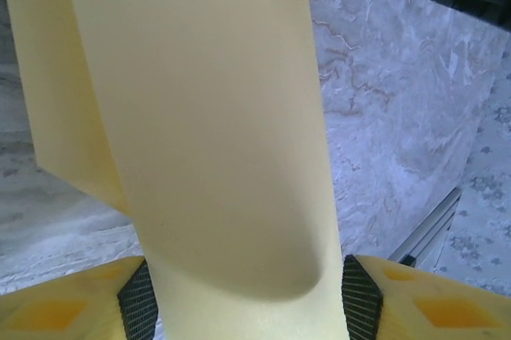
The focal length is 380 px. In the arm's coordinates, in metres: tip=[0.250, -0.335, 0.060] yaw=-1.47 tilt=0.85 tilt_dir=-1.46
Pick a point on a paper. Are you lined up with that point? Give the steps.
Paper: pixel (193, 93)
Spot straight below the gripper: (251, 276)
Gap right in the image ≈ -0.005 m
Gap up in the image ≈ 0.046 m
Image right, in the arm's axes = (cos(yaw), sin(yaw)) = (cos(-1.47), sin(-1.47)) = (0.101, -0.995)
Image up, in the arm's axes = (-sin(yaw), cos(yaw)) = (0.995, 0.101)
Move = gap right * image right + gap up * image up = -0.005 * (0.101, -0.995) + 0.046 * (0.995, 0.101) = (0.045, 0.010) m
New position = tip + move = (0.250, -0.335) + (0.045, 0.010) = (0.295, -0.325) m
Distance to move = sqrt(0.045^2 + 0.010^2) = 0.046 m
Lined up (within 0.02 m)? 0.046 >= 0.02, so no
